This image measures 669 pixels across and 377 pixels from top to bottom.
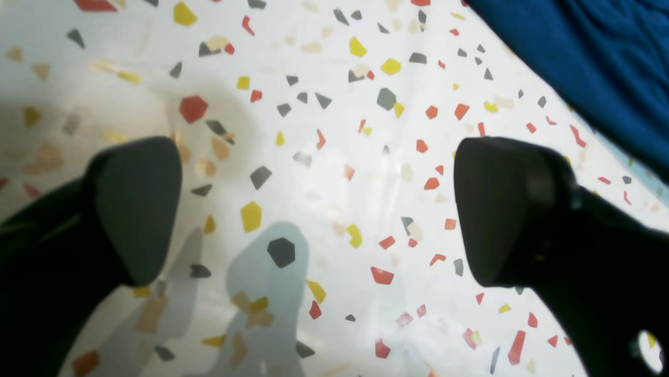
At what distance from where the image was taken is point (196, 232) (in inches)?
6.45

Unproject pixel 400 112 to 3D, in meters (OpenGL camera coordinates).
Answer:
(0.041, 0.048, -0.219)

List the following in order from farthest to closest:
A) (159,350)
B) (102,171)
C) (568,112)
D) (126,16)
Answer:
(568,112) → (126,16) → (159,350) → (102,171)

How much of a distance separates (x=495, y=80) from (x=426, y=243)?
0.134m

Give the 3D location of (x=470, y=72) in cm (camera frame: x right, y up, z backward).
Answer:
(9.5, 8.1, -24.6)

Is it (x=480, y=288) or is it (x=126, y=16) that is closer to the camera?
(x=126, y=16)

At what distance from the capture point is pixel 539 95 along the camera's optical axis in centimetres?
26.7

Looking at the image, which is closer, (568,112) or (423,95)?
(423,95)

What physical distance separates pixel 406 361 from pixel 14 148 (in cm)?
21.0

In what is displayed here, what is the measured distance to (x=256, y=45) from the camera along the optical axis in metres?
0.191

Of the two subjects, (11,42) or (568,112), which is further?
(568,112)

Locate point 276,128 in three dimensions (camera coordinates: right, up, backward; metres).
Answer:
(-0.031, 0.033, -0.188)

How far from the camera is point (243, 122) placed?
0.181 m

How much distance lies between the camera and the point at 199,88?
176mm

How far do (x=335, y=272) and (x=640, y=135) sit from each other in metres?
0.283

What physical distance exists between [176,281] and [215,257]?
0.019 m

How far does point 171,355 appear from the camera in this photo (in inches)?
5.61

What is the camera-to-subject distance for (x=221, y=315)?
0.526 ft

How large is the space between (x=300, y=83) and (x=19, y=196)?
13.9 centimetres

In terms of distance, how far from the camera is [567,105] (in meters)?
0.276

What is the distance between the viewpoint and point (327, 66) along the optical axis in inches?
8.08

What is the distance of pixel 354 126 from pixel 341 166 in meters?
0.027

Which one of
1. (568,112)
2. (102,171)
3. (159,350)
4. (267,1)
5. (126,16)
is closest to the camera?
(102,171)
